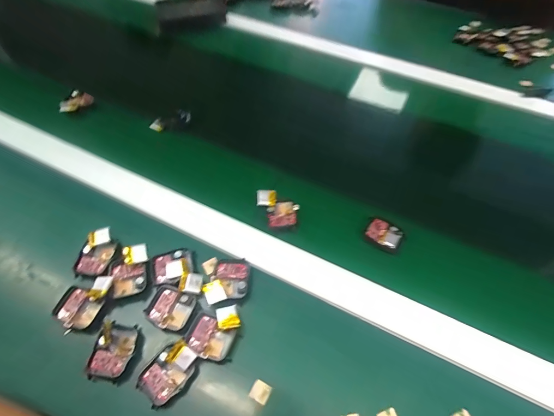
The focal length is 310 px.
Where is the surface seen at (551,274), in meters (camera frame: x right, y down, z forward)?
(0.731, 0.176, 0.835)

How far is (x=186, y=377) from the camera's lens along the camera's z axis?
0.891 ft

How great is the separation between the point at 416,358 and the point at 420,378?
2.6 centimetres

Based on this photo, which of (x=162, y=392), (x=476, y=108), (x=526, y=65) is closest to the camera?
(x=162, y=392)

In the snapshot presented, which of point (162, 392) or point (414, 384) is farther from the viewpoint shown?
point (414, 384)

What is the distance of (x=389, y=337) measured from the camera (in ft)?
1.613

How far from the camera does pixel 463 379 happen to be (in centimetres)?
44.0

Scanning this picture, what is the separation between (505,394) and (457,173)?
75.5cm

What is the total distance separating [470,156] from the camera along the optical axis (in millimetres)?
987

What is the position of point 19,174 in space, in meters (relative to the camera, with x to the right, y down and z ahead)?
(-0.269, -0.034, 0.328)

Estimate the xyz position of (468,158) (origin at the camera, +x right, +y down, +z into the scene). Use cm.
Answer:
(60.5, -15.6, 99.3)

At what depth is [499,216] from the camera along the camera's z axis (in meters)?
0.953

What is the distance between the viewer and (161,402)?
10.33 inches

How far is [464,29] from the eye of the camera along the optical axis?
25.76 inches

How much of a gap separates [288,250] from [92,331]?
28.5 cm

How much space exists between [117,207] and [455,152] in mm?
983

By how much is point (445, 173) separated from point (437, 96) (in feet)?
0.858

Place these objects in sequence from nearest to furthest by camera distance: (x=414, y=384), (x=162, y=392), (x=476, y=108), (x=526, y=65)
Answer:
(x=162, y=392) < (x=414, y=384) < (x=526, y=65) < (x=476, y=108)

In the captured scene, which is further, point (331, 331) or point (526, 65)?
point (526, 65)

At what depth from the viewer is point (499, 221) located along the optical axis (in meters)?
0.951

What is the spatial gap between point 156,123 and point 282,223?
0.246 meters

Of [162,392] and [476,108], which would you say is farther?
[476,108]

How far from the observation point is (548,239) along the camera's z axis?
0.859m
